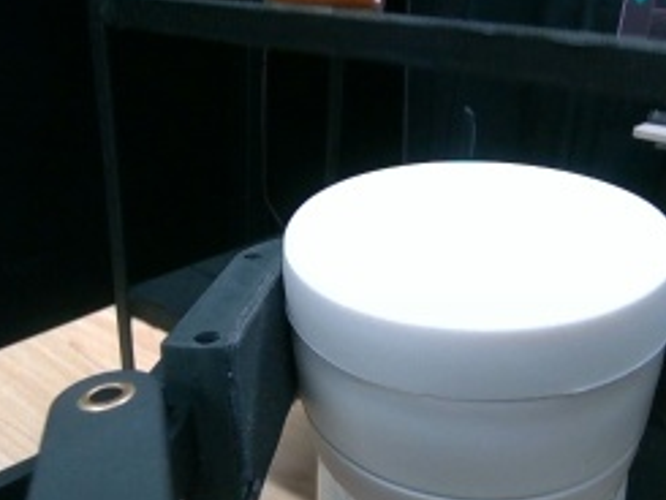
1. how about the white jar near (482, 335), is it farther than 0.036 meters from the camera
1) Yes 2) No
1)
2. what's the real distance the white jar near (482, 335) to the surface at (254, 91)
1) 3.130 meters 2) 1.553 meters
2)
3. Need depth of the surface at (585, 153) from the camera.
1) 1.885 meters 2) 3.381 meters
1)
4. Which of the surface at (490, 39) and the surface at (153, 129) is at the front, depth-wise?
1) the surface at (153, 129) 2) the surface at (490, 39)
2)
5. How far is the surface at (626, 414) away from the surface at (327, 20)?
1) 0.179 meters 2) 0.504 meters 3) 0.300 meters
1)
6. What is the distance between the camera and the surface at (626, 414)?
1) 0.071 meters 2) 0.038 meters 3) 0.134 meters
1)
